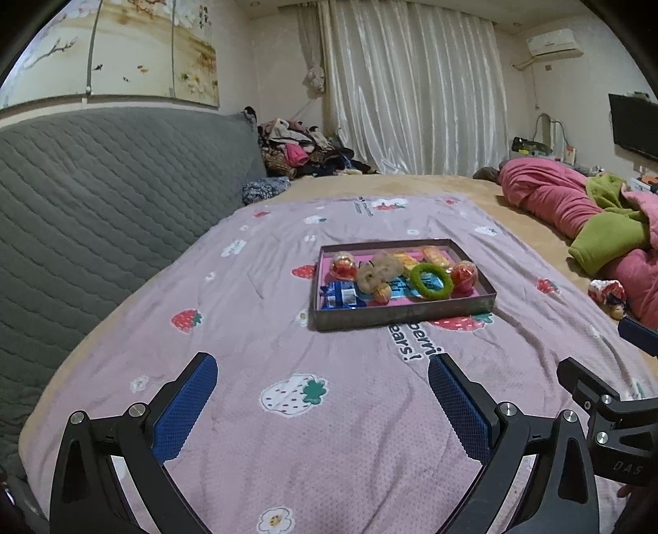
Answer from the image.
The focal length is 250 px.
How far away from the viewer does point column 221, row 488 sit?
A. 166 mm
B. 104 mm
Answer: A
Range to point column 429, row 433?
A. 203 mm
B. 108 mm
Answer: A
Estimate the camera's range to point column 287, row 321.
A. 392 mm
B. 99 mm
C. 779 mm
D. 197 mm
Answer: A
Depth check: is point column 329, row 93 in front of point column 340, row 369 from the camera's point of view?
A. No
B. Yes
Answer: A
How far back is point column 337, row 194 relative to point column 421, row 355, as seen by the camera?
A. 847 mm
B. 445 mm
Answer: A
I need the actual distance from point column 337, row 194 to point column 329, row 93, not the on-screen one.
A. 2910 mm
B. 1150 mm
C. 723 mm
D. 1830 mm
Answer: D
